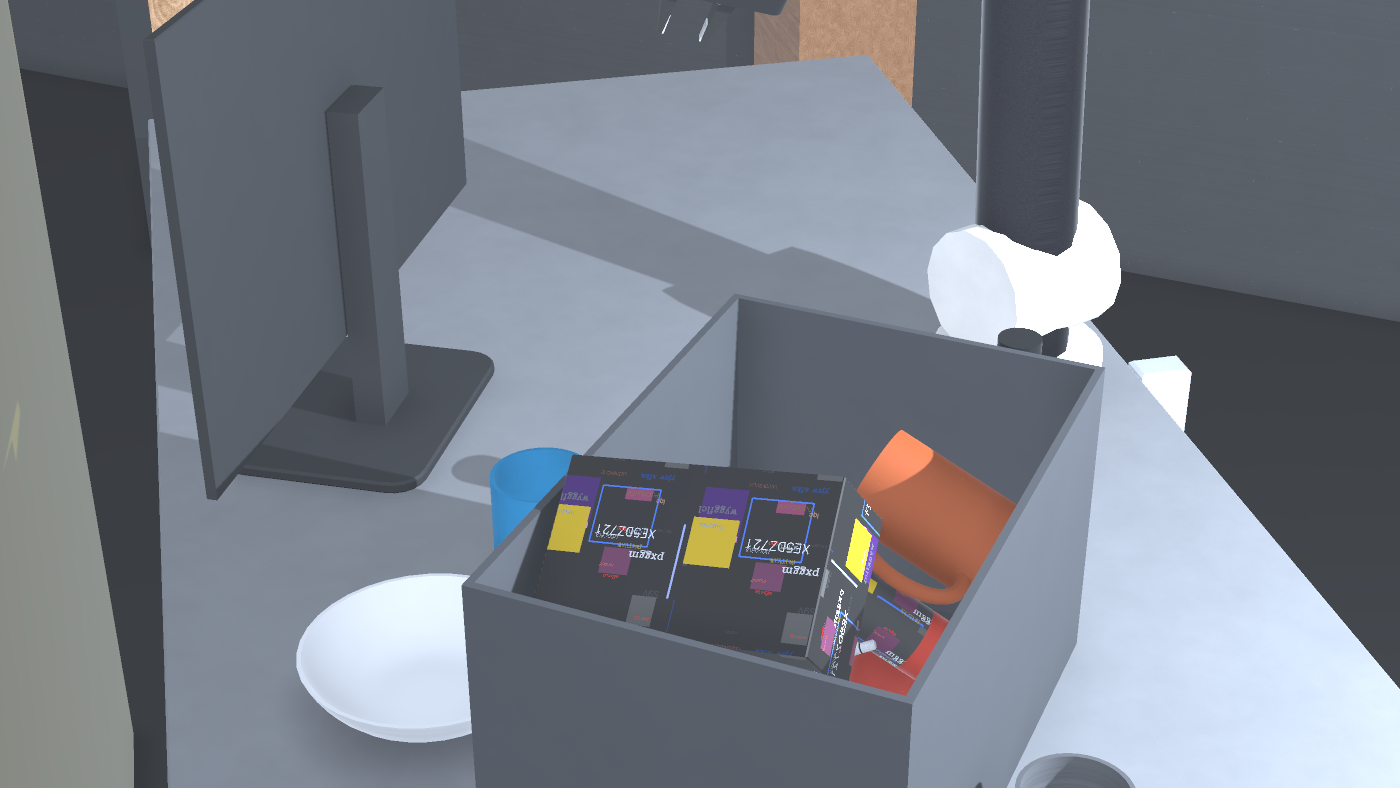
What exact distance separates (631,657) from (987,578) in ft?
0.665

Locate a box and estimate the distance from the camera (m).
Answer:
[717, 556], 1.181 m

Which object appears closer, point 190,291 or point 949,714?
point 949,714

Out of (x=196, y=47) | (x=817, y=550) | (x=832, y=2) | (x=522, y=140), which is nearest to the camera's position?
(x=817, y=550)

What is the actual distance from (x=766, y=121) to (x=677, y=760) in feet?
4.072

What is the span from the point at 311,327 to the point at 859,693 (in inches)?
26.88

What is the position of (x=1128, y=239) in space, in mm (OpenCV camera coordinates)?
(759, -274, 3801)

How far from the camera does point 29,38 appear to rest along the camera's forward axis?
4657mm

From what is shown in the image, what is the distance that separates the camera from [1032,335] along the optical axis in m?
1.445

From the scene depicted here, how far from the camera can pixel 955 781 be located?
1.214 meters

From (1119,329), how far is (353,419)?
2149mm

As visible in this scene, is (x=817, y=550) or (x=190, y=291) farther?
(x=190, y=291)

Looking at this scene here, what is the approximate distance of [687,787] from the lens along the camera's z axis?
1174 millimetres

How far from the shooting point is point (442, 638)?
4.865ft

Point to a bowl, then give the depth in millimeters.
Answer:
(393, 659), 1470 millimeters

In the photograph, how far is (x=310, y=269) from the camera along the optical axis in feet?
5.283

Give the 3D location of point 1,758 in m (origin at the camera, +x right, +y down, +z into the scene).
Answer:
(-0.498, 0.260, 1.529)

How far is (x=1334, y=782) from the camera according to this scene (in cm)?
136.3

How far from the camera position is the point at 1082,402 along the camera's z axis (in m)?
1.343
